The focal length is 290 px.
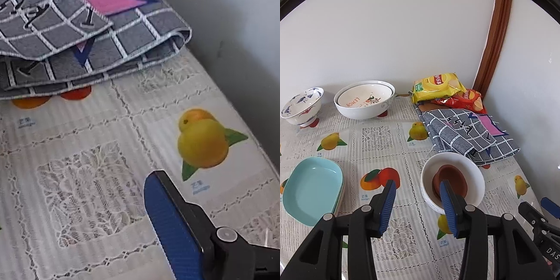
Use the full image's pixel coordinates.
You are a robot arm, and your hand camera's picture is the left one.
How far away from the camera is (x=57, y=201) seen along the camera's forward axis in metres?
0.230

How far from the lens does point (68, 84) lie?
0.933ft

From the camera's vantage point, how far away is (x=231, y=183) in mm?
262

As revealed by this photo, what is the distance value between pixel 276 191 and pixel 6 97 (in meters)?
0.276

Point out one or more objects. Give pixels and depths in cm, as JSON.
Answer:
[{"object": "folded grey checked cloth", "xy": [64, 28], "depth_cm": 30.1}]

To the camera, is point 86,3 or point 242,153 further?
point 86,3

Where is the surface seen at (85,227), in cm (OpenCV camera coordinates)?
(-4.0, 7.0, 22.4)

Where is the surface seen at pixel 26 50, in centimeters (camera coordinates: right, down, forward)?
(-11.1, -8.9, 26.8)

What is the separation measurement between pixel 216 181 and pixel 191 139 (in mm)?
47

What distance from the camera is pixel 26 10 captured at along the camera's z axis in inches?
11.97

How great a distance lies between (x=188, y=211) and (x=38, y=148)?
193 millimetres

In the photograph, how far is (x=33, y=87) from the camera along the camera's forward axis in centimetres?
27.2

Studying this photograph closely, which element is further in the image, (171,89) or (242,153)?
(171,89)

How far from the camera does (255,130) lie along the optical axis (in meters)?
0.463

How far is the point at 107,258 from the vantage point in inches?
8.43

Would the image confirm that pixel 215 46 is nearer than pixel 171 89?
No

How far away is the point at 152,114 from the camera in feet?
0.955

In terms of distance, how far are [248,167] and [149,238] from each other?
11.7 centimetres
